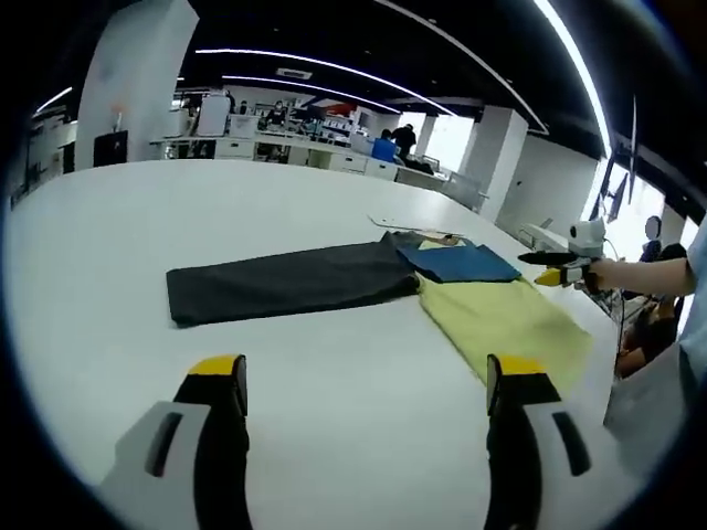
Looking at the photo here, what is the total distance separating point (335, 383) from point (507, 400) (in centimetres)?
13.4

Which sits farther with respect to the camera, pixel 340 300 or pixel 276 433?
pixel 340 300

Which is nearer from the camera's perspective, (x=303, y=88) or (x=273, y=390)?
(x=273, y=390)

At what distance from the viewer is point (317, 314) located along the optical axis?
0.228 m

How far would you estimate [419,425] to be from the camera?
0.144 metres

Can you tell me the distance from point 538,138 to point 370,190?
504.7 cm

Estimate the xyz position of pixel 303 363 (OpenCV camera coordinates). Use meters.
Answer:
(-0.050, 0.085, 0.173)

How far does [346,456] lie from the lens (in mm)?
112

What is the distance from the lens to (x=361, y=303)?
0.867 feet

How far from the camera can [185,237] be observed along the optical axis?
0.872 ft

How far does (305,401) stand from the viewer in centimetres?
14.3

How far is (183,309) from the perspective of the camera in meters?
0.169

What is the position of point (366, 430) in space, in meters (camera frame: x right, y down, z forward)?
(0.001, 0.121, 0.134)

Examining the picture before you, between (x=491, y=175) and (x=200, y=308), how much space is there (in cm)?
434.9

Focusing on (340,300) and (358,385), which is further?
(340,300)

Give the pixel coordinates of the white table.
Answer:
[111, 242]

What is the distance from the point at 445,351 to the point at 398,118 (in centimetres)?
720.3

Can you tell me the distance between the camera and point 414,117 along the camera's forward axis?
18.504ft
